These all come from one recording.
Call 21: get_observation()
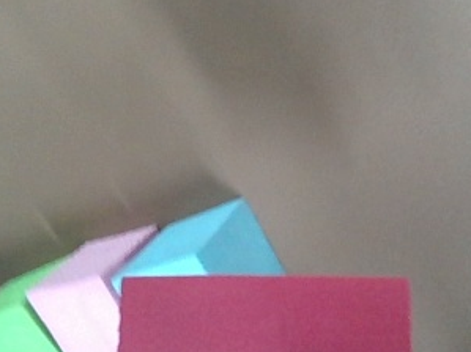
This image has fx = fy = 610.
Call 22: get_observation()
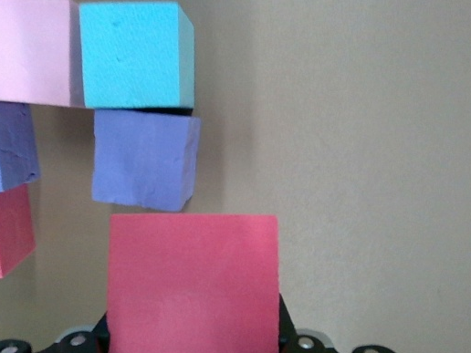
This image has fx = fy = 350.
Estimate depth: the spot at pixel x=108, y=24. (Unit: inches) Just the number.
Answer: 8.1
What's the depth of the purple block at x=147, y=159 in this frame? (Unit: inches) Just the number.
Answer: 8.7
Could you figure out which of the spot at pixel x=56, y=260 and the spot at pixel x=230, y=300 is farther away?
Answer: spot at pixel x=56, y=260
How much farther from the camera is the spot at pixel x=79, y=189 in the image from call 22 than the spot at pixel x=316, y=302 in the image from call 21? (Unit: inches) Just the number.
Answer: 6.5
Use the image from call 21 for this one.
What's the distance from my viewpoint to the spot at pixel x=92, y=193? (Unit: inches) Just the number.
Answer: 15.2
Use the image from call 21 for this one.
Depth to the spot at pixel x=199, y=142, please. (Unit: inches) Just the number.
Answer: 13.4
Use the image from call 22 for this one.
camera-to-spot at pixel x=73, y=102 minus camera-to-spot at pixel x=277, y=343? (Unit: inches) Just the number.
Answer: 3.9
